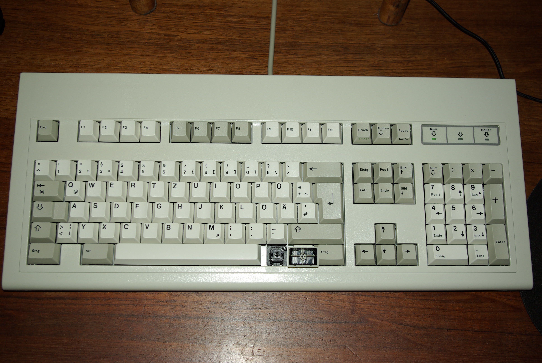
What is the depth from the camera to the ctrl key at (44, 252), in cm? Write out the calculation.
Edge pixels: (28, 253), (60, 253)
Actual size across the view ≈ 2.9 cm
Size in the image = 60 − 28 = 32 px
Focal length ≈ 630 px
Depth = focal length × actual size ÷ size in the image = 630 × 2.9 ÷ 32 = 57.1 cm
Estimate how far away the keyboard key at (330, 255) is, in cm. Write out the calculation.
Edge pixels: (317, 255), (344, 255)
Actual size across the view ≈ 2.4 cm
Size in the image = 344 − 317 = 27 px
Depth = focal length × actual size ÷ size in the image = 630 × 2.4 ÷ 27 = 56.0 cm
